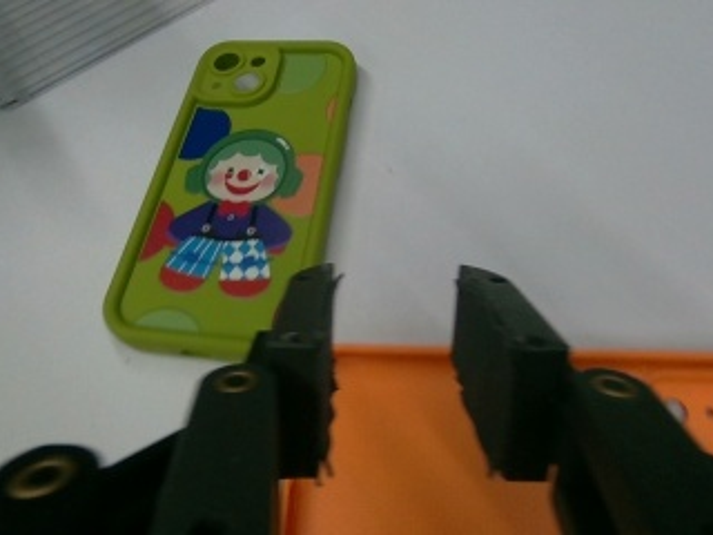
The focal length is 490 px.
- more distant of the orange case at pixel (x=411, y=444) / point (x=444, y=128): Point (x=444, y=128).
- farther from lens, point (x=642, y=259) or point (x=56, y=83): Point (x=56, y=83).
- point-to-point distance point (x=206, y=302)–the orange case at pixel (x=411, y=444): 8.4cm.
- point (x=145, y=206) depth (from camera): 19.0cm.
- depth of point (x=451, y=30): 23.5cm.
